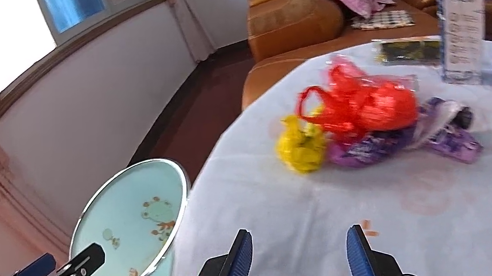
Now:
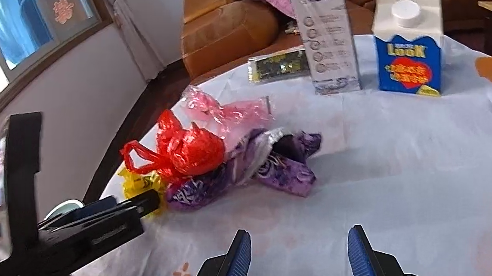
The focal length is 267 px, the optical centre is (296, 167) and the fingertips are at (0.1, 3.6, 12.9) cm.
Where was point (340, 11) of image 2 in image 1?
[478, 14]
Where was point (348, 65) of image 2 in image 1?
[475, 62]
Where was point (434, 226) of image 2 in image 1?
out of view
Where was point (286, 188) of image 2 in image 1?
[454, 154]
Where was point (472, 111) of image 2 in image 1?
out of view
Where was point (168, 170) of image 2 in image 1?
[345, 124]
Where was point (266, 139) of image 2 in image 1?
[448, 107]
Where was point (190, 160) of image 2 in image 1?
[396, 112]
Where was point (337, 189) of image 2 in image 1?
out of view
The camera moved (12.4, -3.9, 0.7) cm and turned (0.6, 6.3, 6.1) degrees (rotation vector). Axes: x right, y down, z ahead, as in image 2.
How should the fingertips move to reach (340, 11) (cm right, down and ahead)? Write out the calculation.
Same point in image 1: (478, 14)
Lens distortion: too large to triangulate
Depth ≈ 23.1 cm
Right of the camera ≈ 4.4 cm
Down from the camera ≈ -15.7 cm
From the fingertips = (right, down, depth) - fingertips = (4.4, -15.7, 23.1) - (0.1, 3.6, 12.9) = (4.3, -19.3, 10.2) cm
Would the fingertips close on that exact spot? no
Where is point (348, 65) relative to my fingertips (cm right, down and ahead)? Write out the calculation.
Same point in image 1: (475, 62)
Lens distortion: too large to triangulate
Depth ≈ 27.6 cm
Right of the camera ≈ 5.8 cm
Down from the camera ≈ -11.3 cm
From the fingertips = (right, down, depth) - fingertips = (5.8, -11.3, 27.6) - (0.1, 3.6, 12.9) = (5.7, -14.9, 14.7) cm
Would the fingertips close on that exact spot? no
